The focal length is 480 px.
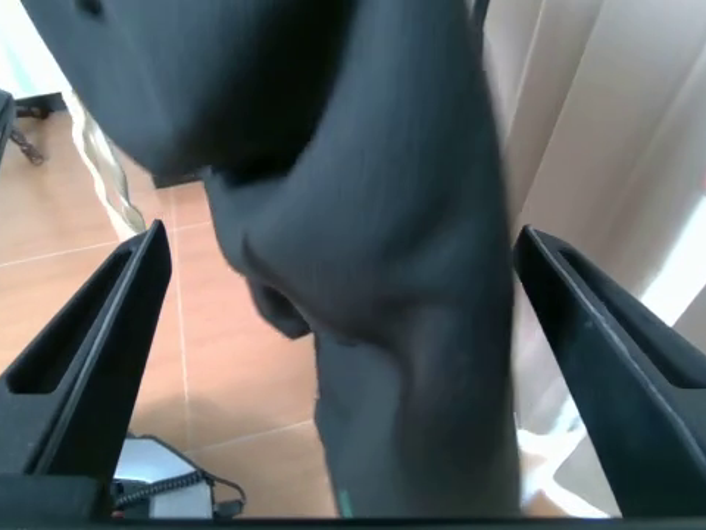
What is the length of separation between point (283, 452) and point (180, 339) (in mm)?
451

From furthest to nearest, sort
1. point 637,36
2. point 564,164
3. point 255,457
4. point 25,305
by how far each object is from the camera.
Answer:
point 25,305 → point 255,457 → point 564,164 → point 637,36

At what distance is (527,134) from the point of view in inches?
34.66

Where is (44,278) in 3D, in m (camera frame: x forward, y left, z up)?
(1.453, 1.012, -0.046)

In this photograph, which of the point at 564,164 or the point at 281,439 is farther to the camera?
the point at 281,439

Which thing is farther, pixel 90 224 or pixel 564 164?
pixel 90 224

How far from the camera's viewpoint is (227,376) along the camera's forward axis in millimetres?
1230

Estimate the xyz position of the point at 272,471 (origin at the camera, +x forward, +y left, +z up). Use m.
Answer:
(1.071, 0.186, -0.477)

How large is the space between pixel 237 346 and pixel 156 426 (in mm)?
290

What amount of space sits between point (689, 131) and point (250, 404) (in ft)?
3.343

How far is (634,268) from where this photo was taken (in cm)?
75.3

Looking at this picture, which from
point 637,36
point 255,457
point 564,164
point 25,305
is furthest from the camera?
point 25,305

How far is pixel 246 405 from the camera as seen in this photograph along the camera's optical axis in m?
1.177

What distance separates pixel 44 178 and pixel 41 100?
63.5 centimetres

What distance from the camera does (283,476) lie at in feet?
3.493

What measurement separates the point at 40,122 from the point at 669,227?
2.487 m

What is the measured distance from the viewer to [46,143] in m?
2.002

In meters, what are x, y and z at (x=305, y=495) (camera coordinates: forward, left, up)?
(1.034, 0.107, -0.510)

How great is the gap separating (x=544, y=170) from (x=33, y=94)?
7.886ft

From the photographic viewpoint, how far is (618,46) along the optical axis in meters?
0.670

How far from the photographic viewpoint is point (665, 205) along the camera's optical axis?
680 mm

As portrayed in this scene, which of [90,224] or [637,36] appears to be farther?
[90,224]

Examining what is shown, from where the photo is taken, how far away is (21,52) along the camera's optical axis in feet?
6.678
